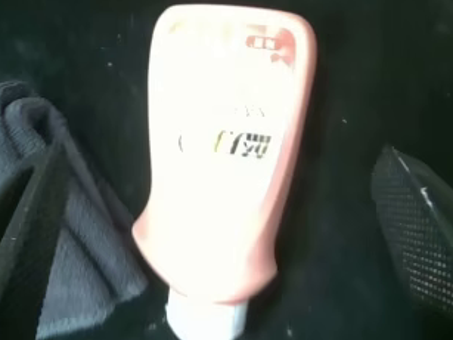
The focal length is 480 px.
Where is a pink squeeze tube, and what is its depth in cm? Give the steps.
Position in the image: (223, 204)
Edges: (151, 171), (287, 190)
Span in pixels = sqrt((287 - 151)^2 + (190 - 171)^2) = 137 px
Actual span: about 4.5 cm
Distance = focal length * actual span / span in pixels = 480 * 4.5 / 137 = 15.8 cm
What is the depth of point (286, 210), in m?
0.17
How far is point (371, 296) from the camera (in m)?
0.17
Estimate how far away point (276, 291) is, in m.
0.18
